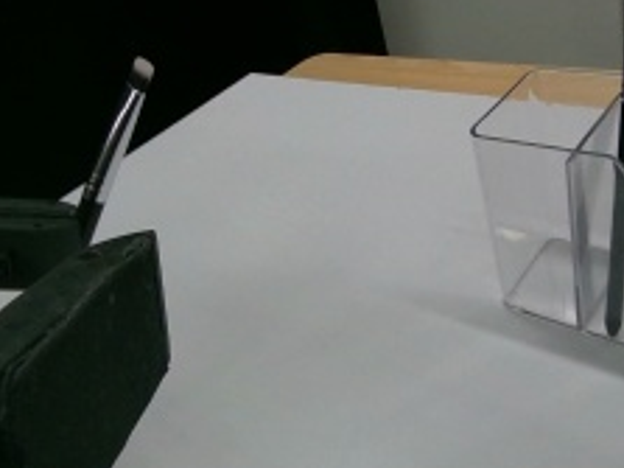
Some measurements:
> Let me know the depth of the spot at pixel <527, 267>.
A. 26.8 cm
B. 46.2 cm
A. 26.8 cm
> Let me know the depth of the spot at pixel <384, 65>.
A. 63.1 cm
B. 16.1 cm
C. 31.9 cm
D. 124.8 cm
A. 63.1 cm
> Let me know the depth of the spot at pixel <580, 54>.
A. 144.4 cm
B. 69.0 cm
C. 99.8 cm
A. 144.4 cm
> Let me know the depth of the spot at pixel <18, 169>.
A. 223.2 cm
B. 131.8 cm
B. 131.8 cm
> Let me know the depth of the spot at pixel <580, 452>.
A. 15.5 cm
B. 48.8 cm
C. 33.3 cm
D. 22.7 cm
D. 22.7 cm
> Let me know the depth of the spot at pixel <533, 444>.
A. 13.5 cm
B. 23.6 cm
B. 23.6 cm
